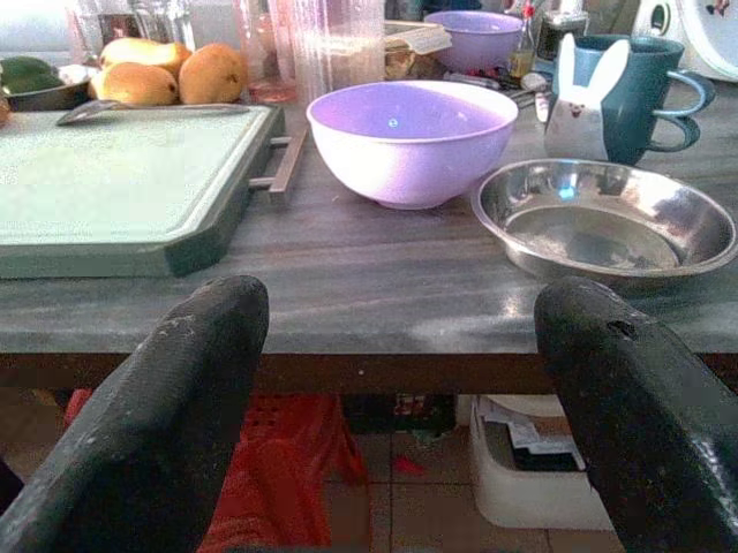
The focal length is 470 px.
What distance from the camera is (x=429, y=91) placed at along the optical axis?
371 millimetres

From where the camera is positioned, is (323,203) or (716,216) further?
(323,203)

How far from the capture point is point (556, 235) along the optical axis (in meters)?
0.287

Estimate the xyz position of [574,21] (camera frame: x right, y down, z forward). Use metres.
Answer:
(0.282, -0.357, 0.655)

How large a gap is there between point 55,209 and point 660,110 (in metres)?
0.409

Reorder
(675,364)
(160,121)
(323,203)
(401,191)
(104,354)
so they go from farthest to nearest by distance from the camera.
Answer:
1. (160,121)
2. (323,203)
3. (401,191)
4. (104,354)
5. (675,364)

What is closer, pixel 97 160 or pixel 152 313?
pixel 152 313

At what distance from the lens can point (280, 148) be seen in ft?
1.374

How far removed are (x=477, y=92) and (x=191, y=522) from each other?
0.347 m

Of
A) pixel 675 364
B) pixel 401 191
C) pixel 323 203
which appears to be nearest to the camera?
pixel 675 364

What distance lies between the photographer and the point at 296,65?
45.7 cm

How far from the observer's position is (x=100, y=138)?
41.4cm

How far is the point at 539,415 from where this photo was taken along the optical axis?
0.689 meters

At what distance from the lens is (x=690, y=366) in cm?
6.6

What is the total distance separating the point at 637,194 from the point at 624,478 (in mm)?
277

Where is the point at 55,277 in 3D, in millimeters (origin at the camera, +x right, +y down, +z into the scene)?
(-185, 2, 266)

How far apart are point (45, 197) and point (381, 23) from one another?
327 millimetres

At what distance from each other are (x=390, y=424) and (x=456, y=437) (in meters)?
0.143

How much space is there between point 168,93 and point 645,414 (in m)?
0.549

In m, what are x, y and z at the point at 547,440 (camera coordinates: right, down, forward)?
(0.257, 0.251, 0.691)

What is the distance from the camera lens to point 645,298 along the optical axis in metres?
0.242

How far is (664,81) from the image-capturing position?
30.7cm

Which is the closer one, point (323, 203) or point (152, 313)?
point (152, 313)
